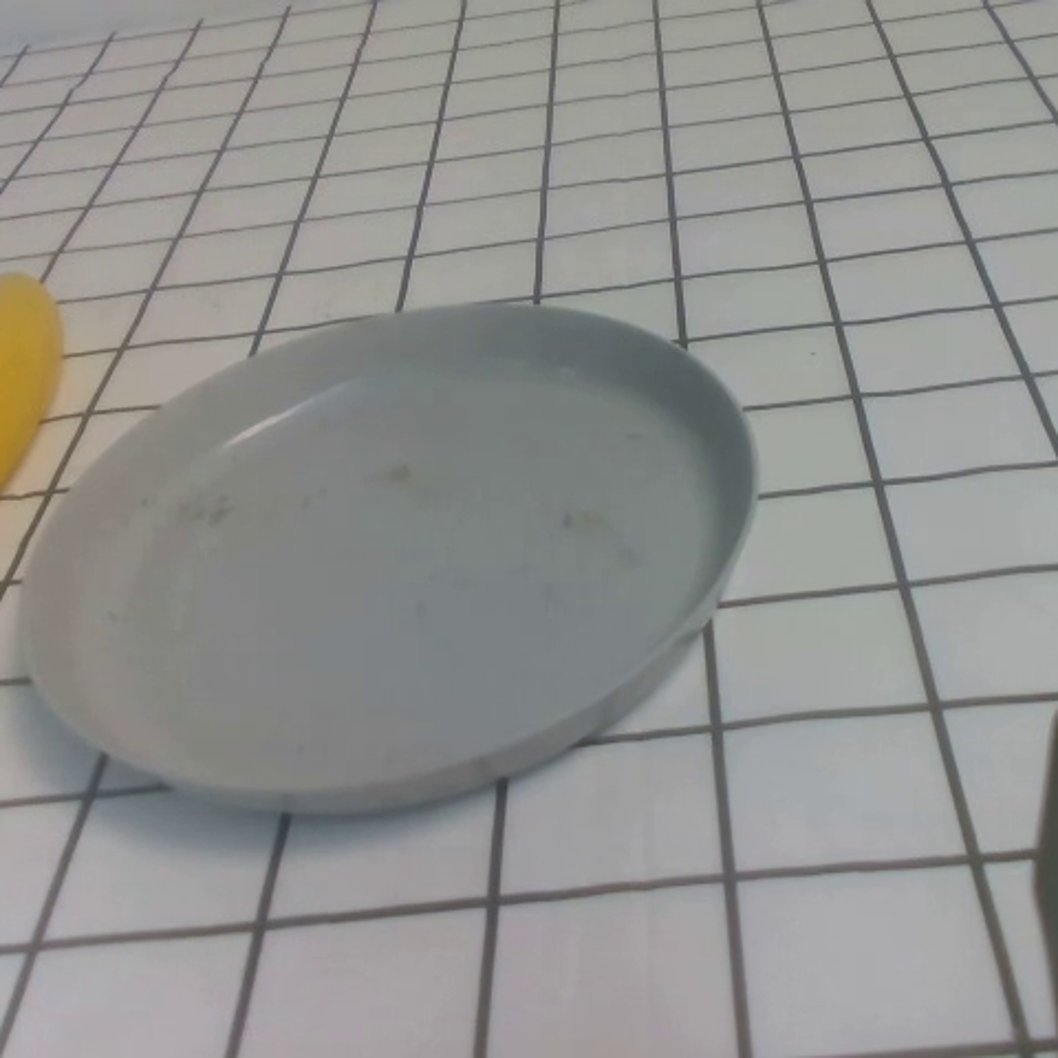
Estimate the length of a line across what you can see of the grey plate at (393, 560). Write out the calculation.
Physical span ≈ 18.7 cm
Edge pixels: (32, 670), (752, 454)
Apparent span = √((752 − 32)² + (670 − 454)²) = 752 px
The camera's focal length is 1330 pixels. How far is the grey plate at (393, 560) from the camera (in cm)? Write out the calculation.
Distance = focal length × physical span ÷ apparent span = 1330 × 18.7 ÷ 752 = 33.1 cm
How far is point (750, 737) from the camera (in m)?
0.30
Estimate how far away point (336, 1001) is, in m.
0.26
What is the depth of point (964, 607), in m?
0.32
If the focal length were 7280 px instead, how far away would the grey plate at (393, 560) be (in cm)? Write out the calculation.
Distance = focal length × physical span ÷ apparent span = 7280 × 18.7 ÷ 752 = 181.0 cm
